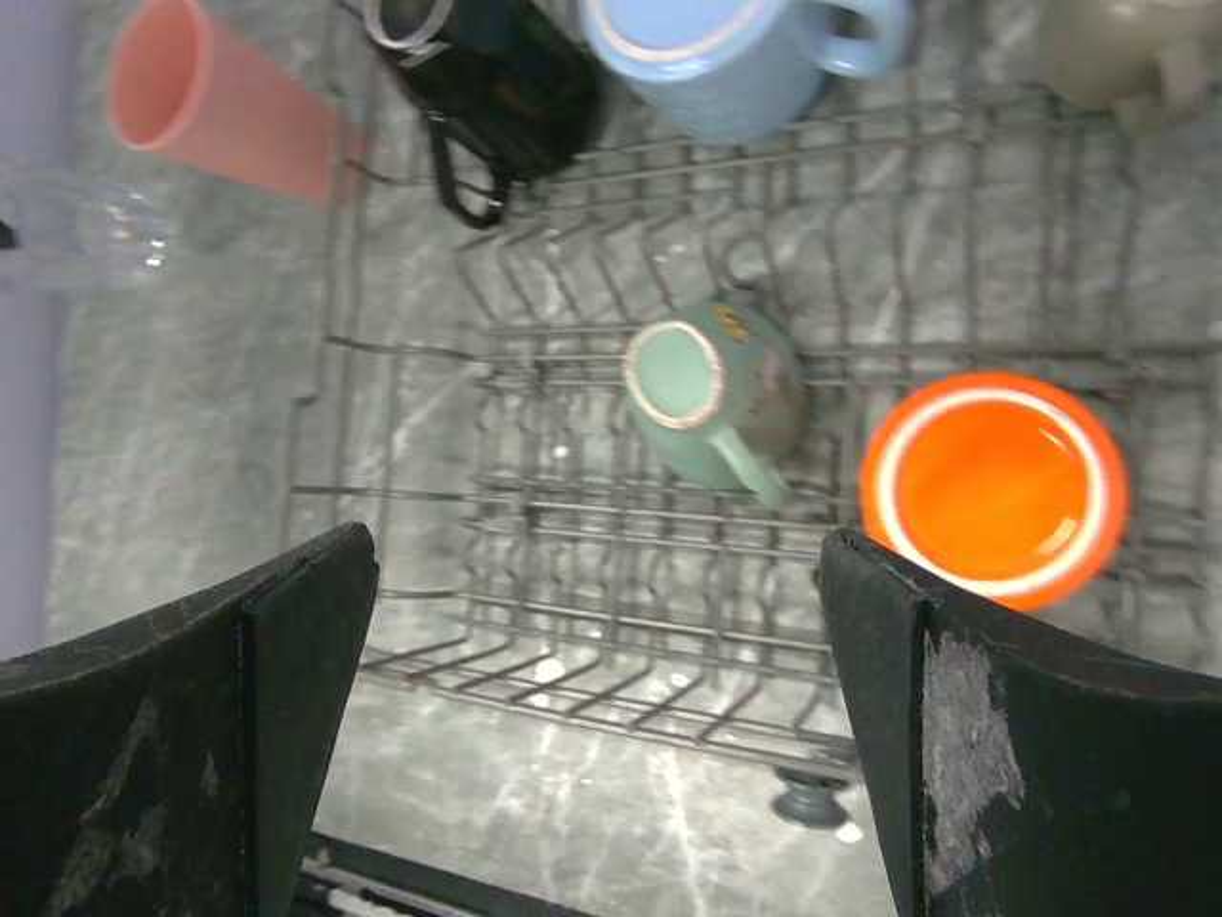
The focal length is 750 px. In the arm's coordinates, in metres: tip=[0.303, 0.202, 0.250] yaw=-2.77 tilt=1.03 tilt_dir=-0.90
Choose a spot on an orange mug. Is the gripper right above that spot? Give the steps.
Orange mug: at (995, 486)
Spot straight below the gripper: (840, 524)
Offset right in the image ≈ 0.069 m
Offset up in the image ≈ 0.014 m
Image right, in the arm's axes = (cos(yaw), sin(yaw)) = (cos(-2.77), sin(-2.77)) = (-0.932, -0.363)
Image up, in the arm's axes = (-sin(yaw), cos(yaw)) = (0.363, -0.932)
Move = offset right × image right + offset up × image up = 0.069 × (-0.932, -0.363) + 0.014 × (0.363, -0.932) = (-0.059, -0.038) m
Target = tip + move = (0.303, 0.202) + (-0.059, -0.038) = (0.244, 0.164) m
Distance to move = √((-0.059)² + (-0.038)²) = 0.070 m
Lined up (within 0.02 m)? 0.070 ≥ 0.02, so no
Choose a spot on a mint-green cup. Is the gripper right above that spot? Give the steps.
Mint-green cup: at (697, 383)
Spot straight below the gripper: (840, 524)
Offset right in the image ≈ -0.045 m
Offset up in the image ≈ 0.061 m
Image right, in the arm's axes = (cos(yaw), sin(yaw)) = (cos(-2.77), sin(-2.77)) = (-0.932, -0.363)
Image up, in the arm's axes = (-sin(yaw), cos(yaw)) = (0.363, -0.932)
Move = offset right × image right + offset up × image up = -0.045 × (-0.932, -0.363) + 0.061 × (0.363, -0.932) = (0.064, -0.041) m
Target = tip + move = (0.303, 0.202) + (0.064, -0.041) = (0.367, 0.161) m
Distance to move = √(0.064² + (-0.041)²) = 0.076 m
Lined up (within 0.02 m)? 0.076 ≥ 0.02, so no
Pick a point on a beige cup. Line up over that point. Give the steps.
Beige cup: at (1127, 48)
Spot straight below the gripper: (840, 524)
Offset right in the image ≈ 0.120 m
Offset up in the image ≈ 0.182 m
Image right, in the arm's axes = (cos(yaw), sin(yaw)) = (cos(-2.77), sin(-2.77)) = (-0.932, -0.363)
Image up, in the arm's axes = (-sin(yaw), cos(yaw)) = (0.363, -0.932)
Move = offset right × image right + offset up × image up = 0.120 × (-0.932, -0.363) + 0.182 × (0.363, -0.932) = (-0.046, -0.213) m
Target = tip + move = (0.303, 0.202) + (-0.046, -0.213) = (0.257, -0.011) m
Distance to move = √((-0.046)² + (-0.213)²) = 0.218 m
Lined up already (within 0.02 m)? 0.218 ≥ 0.02, so no
